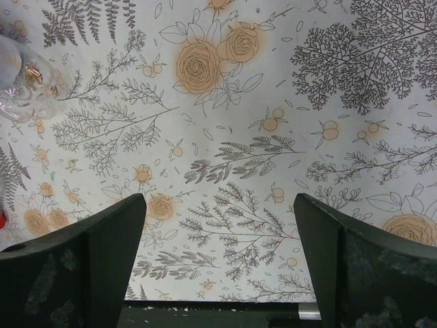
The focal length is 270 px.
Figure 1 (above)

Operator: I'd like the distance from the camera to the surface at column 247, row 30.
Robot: Roughly 20.6 centimeters.
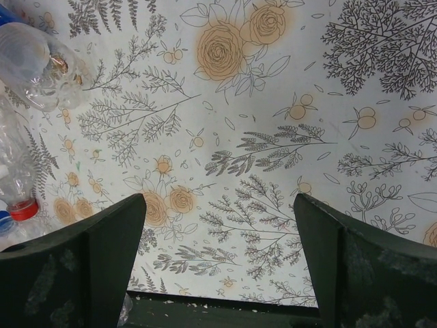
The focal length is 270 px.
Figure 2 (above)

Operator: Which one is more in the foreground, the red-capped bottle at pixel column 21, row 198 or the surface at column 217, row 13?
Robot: The surface at column 217, row 13 is closer to the camera.
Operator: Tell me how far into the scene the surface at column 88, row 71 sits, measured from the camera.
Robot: I'd estimate 26.9 centimeters.
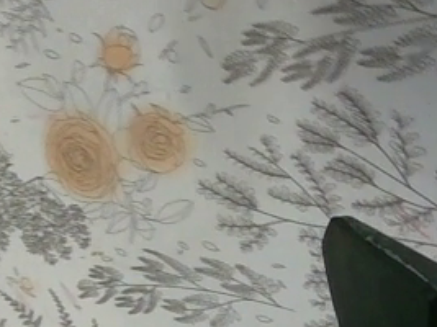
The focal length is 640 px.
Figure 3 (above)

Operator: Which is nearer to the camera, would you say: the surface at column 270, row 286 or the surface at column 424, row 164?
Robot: That's the surface at column 424, row 164.
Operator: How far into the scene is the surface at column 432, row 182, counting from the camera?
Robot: I'd estimate 21.7 centimeters.
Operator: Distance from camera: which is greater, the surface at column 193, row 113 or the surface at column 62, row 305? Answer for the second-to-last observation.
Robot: The surface at column 193, row 113, by depth.
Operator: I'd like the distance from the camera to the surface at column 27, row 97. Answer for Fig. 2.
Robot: Estimated at 23.4 centimeters.
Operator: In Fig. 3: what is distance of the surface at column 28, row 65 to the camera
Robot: 27.3 centimeters, roughly.
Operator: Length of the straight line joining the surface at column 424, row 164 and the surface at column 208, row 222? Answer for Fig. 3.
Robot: Roughly 8.8 centimeters.
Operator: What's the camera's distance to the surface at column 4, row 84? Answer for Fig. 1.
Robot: 21.6 centimeters or so.
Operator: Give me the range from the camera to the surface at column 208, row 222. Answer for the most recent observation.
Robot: Approximately 26.2 centimeters.
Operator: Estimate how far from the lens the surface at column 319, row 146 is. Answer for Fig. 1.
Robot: About 21.4 centimeters.
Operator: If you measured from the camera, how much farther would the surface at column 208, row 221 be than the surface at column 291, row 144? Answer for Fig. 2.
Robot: It's 5.2 centimeters farther away.
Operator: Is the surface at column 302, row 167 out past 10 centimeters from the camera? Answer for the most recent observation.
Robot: Yes
